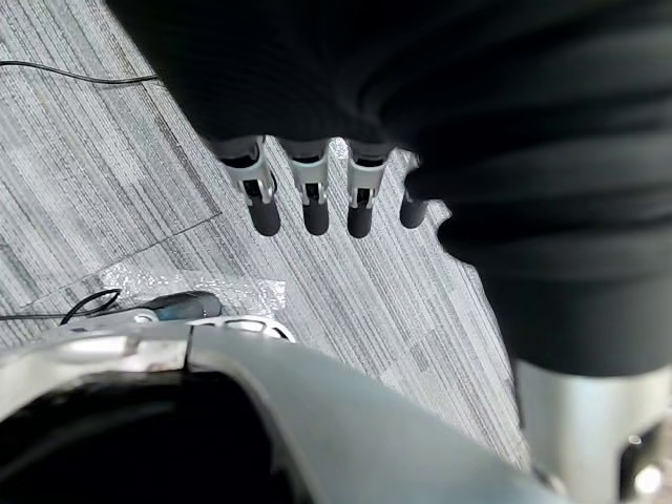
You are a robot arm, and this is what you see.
Pixel <521, 355> has a depth from the camera of 2.6 inches.
The estimated depth of pixel <313, 274> from the camera is 24.0 inches.
The z-distance from the camera to pixel <210, 332> is 4.4 inches.
Straight-line distance, pixel <216, 122> to pixel <635, 205>: 3.7 inches.
The camera sees pixel <208, 287> at a depth of 22.0 inches.
Along the camera's viewing axis, pixel <635, 205> is 1.9 inches out.
As for pixel <216, 122> and pixel <429, 285>, the farther away is pixel <429, 285>.
